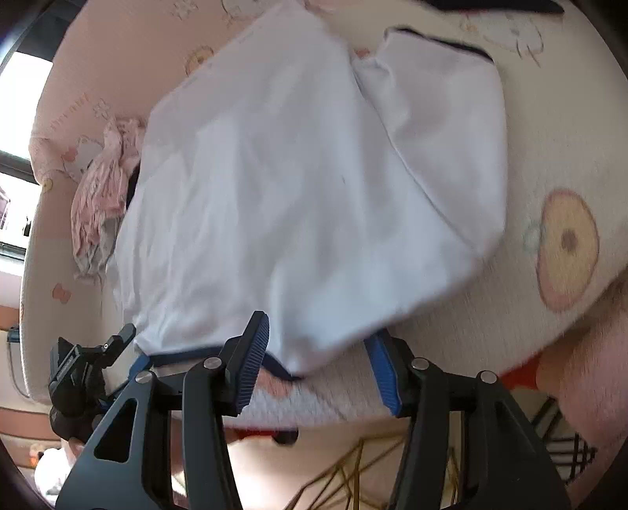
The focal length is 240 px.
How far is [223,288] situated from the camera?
205 millimetres

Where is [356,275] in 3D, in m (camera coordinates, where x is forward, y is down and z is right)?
(0.147, 0.008, 0.026)

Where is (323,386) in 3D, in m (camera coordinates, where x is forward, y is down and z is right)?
(0.152, 0.086, 0.007)

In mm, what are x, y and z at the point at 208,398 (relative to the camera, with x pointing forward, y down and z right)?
(62, 43, -33)

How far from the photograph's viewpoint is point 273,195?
189 millimetres

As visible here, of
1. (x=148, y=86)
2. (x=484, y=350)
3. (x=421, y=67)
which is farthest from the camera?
(x=148, y=86)

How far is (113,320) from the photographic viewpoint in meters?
0.394

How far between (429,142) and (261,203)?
139 millimetres

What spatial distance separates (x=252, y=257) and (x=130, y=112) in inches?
23.29

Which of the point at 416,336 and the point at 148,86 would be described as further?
the point at 148,86

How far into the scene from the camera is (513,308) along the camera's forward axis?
0.329 feet

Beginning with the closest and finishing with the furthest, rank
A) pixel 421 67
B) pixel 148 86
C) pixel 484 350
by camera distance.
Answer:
pixel 484 350
pixel 421 67
pixel 148 86

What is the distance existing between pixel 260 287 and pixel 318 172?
0.098m

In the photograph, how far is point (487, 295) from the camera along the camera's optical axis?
0.363 ft

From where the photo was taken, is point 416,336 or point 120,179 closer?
point 416,336

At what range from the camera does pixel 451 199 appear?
0.410ft

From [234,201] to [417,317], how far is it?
0.175m

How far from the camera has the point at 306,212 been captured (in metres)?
0.174

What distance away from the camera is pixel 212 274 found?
21.4 cm

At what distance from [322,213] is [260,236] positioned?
55 millimetres

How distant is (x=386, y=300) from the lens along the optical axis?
131 millimetres

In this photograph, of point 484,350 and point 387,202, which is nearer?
point 484,350

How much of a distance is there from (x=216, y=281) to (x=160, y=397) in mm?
155
